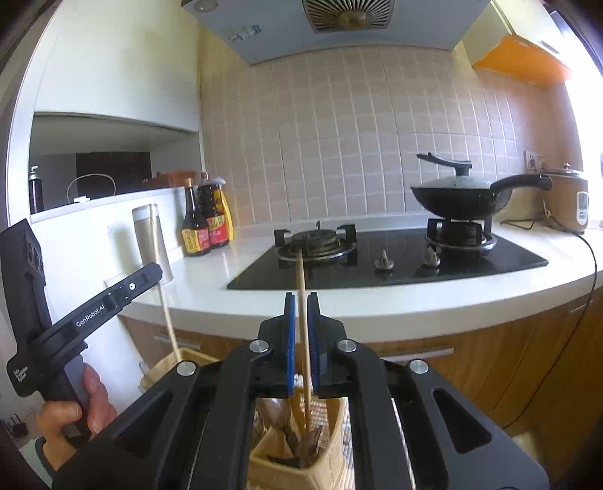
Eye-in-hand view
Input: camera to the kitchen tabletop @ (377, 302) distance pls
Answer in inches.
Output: 13.2 inches
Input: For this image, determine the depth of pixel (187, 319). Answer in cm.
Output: 38.4 centimeters
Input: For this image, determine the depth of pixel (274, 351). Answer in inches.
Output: 3.1 inches
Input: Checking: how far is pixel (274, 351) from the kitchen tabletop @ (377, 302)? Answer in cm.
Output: 29.0 centimeters
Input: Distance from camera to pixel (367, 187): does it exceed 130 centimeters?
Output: No
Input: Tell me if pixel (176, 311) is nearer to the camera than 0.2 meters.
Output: No
